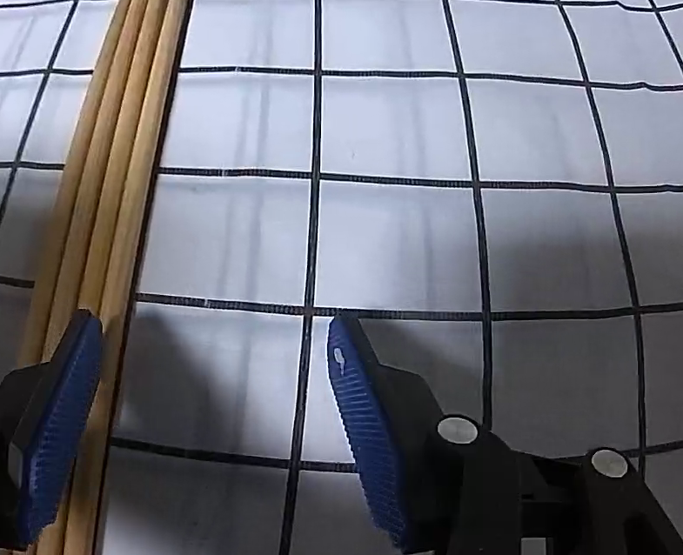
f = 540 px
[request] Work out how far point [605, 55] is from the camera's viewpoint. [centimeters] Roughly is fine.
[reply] 17 cm
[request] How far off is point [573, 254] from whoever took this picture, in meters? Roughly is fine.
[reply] 0.14 m
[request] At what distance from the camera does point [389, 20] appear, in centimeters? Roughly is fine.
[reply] 17 cm
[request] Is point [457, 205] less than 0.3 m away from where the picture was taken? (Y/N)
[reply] Y
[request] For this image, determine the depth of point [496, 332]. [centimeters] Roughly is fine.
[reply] 14 cm
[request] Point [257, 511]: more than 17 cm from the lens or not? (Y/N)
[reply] N
